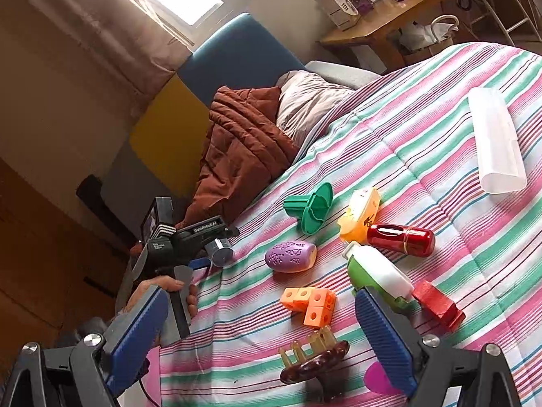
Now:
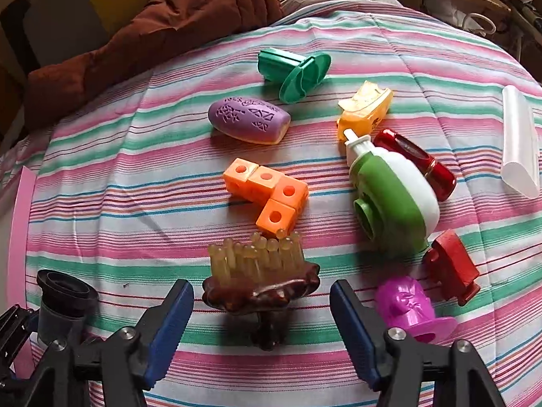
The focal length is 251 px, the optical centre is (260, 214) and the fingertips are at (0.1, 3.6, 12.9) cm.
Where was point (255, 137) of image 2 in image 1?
[296, 268]
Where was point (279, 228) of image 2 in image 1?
[316, 322]
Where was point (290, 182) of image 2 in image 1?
[318, 292]
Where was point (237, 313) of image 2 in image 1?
[298, 380]
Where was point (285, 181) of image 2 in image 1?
[314, 292]
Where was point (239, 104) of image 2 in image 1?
[279, 249]
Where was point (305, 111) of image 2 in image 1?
[325, 234]
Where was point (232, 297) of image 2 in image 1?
[290, 373]
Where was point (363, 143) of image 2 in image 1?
[351, 249]
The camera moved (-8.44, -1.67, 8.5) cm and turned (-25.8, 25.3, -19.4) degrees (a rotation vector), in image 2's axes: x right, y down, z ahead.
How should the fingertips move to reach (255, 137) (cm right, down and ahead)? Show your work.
Same point in image 1: (296, 268)
Lens distortion: small
With the camera's turn undone = (296, 268) rotated by (25.8, -25.3, 19.4) degrees = (182, 142)
Shift in x = 182 - 255 = -73 px
Pixels from centre = 182 - 260 = -78 px
Depth = (focal length * move right - pixels from centre * move ahead) / shift = (251 * (-8.44) - (-78) * 8.5) / (-73) = (-2118.44 - (-663)) / (-73) = -1455.44 / (-73) = 19.9 cm
Right of the camera ≈ -0.5 cm
Down from the camera ≈ -6.4 cm
Offset = (right, down, depth) - fingertips = (-0.5, -6.4, 19.9) - (0.1, 3.6, 12.9) = (-0.6, -10.0, 7.0) cm
Would the fingertips close on that exact spot? no
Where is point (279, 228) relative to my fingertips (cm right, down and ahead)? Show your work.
Same point in image 1: (316, 322)
Lens distortion: small
With the camera's turn undone = (316, 322) rotated by (25.8, -25.3, 19.4) degrees = (185, 197)
Shift in x = 185 - 279 = -94 px
Pixels from centre = 185 - 260 = -75 px
Depth = (focal length * move right - pixels from centre * move ahead) / shift = (251 * (-8.44) - (-75) * 8.5) / (-94) = (-2118.44 - (-637.5)) / (-94) = -1480.94 / (-94) = 15.8 cm
Right of the camera = (x - centre x) * depth / focal length = (279 - 260) * 15.8 / 251 = 1.2 cm
Down from the camera = (y - centre y) * depth / focal length = (228 - 214) * 15.8 / 251 = 0.9 cm
Offset = (right, down, depth) - fingertips = (1.2, 0.9, 15.8) - (0.1, 3.6, 12.9) = (1.1, -2.7, 2.9) cm
Would the fingertips close on that exact spot? no
